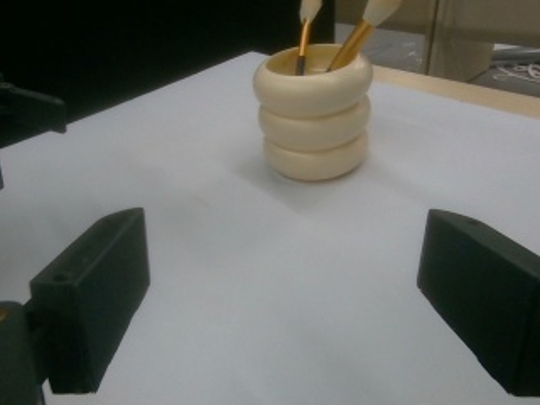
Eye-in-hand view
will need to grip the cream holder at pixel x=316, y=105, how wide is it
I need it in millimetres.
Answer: about 97 millimetres
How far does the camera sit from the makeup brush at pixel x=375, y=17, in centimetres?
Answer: about 28.4 centimetres
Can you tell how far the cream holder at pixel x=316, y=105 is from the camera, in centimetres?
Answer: about 29.1 centimetres
